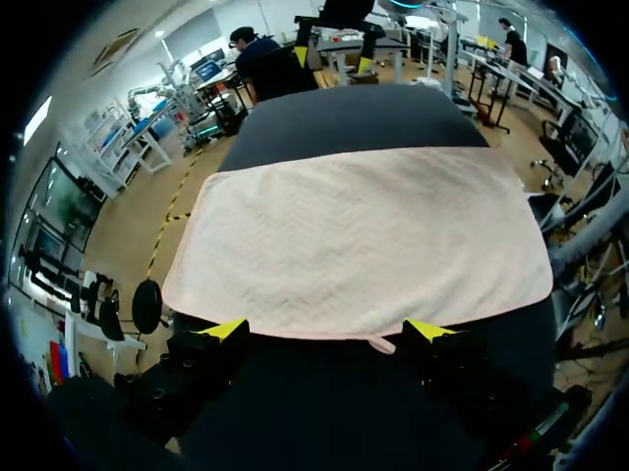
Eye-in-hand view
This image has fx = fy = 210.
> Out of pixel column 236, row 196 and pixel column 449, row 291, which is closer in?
pixel column 449, row 291
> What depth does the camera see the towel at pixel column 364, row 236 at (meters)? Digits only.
0.296
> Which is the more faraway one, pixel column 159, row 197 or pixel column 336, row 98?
pixel column 159, row 197
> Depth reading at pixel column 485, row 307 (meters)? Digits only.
0.209
